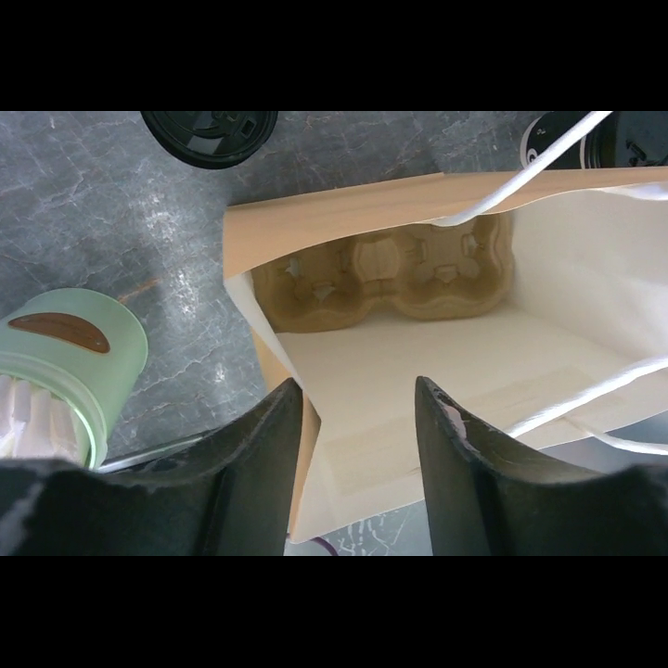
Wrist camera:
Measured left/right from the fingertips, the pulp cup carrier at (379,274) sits 1.8 centimetres to the right.
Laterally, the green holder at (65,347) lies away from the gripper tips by 18.6 centimetres to the left.
